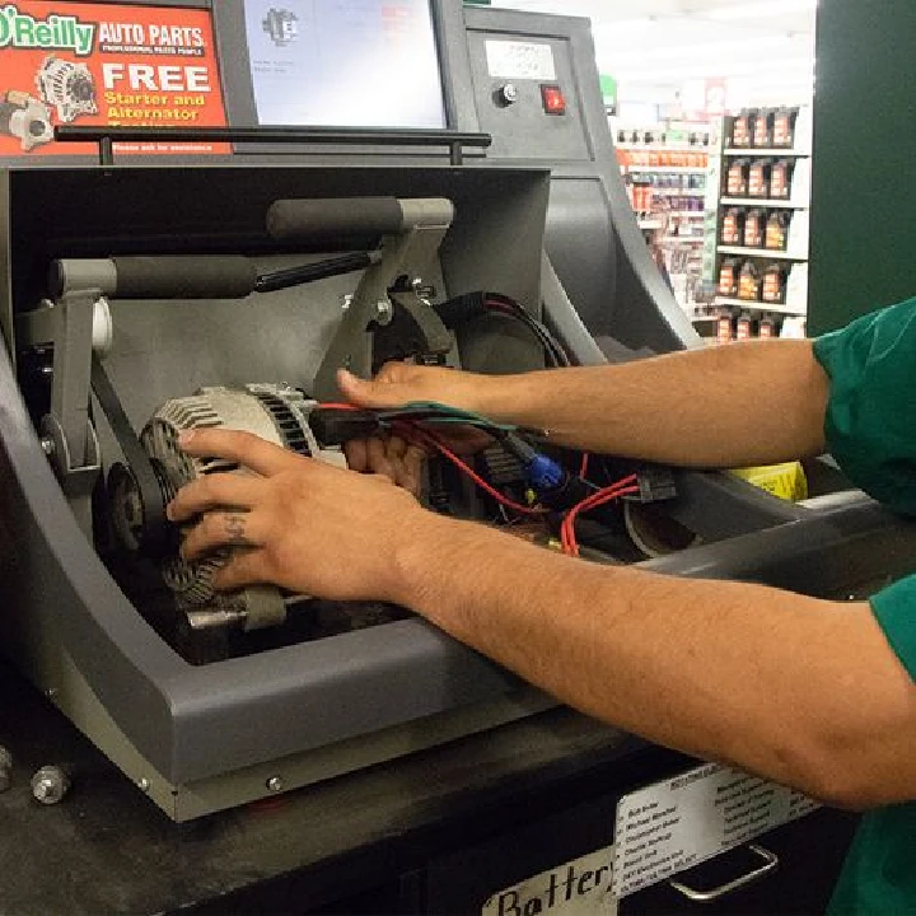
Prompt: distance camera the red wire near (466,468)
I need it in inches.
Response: Depth: 58 inches.

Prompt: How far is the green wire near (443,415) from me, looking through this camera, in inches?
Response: It's roughly 55 inches from the lens.

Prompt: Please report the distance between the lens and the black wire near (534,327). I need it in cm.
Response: Its depth is about 153 centimeters.

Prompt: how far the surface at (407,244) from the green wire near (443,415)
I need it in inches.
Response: Just about 6 inches.

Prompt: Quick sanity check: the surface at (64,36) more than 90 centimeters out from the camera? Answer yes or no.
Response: Yes

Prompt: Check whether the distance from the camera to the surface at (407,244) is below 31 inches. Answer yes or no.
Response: No

